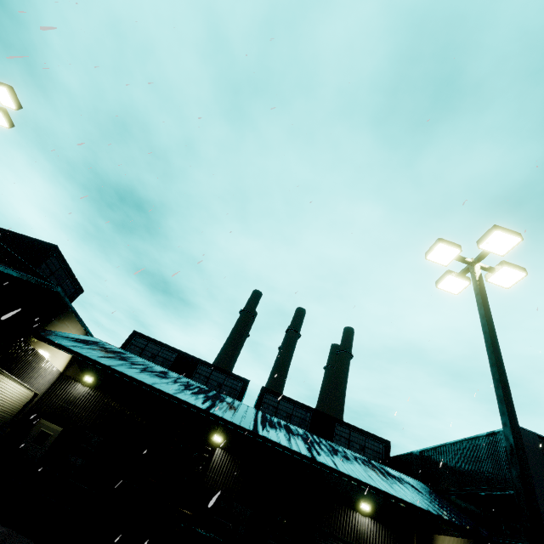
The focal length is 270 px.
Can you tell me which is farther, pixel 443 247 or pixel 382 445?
pixel 382 445

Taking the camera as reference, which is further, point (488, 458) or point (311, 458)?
point (488, 458)

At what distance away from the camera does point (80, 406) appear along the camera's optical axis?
1677 cm

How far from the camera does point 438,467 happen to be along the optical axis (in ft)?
55.8

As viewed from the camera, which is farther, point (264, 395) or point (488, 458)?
point (264, 395)

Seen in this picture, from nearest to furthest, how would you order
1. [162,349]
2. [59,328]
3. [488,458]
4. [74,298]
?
[488,458] < [59,328] < [74,298] < [162,349]

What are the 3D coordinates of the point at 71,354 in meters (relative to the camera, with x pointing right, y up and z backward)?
(-9.49, -3.89, -12.89)

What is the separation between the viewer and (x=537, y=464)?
39.3 ft

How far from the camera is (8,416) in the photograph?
15.3 m

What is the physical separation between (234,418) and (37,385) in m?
12.5

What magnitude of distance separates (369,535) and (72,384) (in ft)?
65.2

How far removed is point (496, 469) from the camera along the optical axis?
1333 cm

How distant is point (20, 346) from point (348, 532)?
2034cm

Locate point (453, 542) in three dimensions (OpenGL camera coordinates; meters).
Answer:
(9.40, -14.02, -14.09)

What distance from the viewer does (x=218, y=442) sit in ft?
55.2

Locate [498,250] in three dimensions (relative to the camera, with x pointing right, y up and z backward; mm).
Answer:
(5940, 568, -7133)

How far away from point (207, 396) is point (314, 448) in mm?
6456

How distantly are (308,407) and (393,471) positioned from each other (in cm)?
693

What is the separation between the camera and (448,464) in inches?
643

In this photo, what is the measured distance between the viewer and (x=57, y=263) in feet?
59.5

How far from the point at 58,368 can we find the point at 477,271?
22.4 metres

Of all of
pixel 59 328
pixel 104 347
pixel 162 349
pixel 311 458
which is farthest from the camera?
pixel 162 349

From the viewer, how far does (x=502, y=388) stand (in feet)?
17.2
